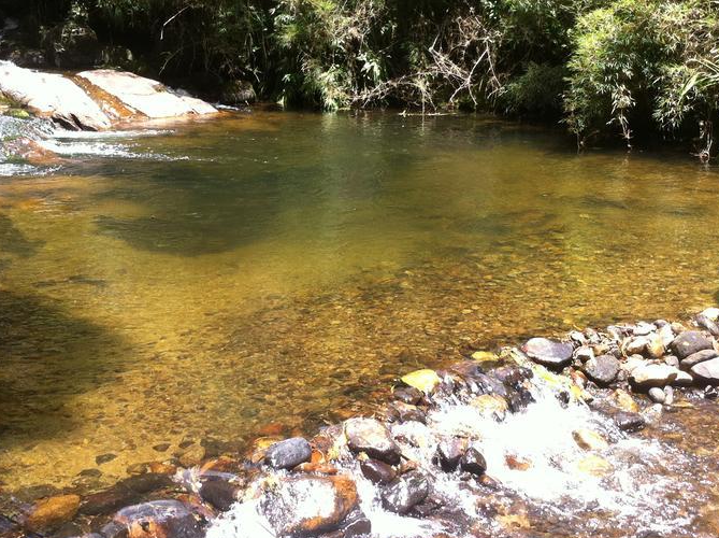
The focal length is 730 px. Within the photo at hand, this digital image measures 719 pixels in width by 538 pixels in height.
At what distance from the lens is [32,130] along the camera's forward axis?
11.5m

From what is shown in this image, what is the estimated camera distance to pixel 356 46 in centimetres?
1616

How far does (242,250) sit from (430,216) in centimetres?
225

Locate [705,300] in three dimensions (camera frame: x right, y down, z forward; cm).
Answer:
(264, 24, 561)

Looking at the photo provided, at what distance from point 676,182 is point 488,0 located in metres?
7.06

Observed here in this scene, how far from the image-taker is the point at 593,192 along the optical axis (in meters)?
8.96

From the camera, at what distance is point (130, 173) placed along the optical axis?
9666 mm

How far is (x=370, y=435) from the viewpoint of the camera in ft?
12.2

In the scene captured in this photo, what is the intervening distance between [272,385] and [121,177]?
239 inches

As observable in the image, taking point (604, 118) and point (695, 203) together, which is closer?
point (695, 203)

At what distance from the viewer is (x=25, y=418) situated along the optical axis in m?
3.83

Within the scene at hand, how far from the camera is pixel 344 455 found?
3.67 meters

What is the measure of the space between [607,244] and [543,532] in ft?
13.5

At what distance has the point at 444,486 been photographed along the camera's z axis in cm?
362

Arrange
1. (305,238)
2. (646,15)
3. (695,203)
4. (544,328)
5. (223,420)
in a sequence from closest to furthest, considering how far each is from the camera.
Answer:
(223,420)
(544,328)
(305,238)
(695,203)
(646,15)

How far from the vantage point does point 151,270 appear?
20.0 feet

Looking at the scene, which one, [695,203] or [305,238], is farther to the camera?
[695,203]

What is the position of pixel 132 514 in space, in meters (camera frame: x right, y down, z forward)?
(-0.95, 1.03, 3.11)

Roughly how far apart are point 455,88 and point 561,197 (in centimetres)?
792

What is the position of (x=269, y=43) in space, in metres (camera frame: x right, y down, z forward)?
(-2.09, -5.22, 16.77)

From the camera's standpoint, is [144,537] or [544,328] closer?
[144,537]

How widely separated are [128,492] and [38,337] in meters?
1.86

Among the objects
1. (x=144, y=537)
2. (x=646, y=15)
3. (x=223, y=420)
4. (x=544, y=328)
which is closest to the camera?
(x=144, y=537)
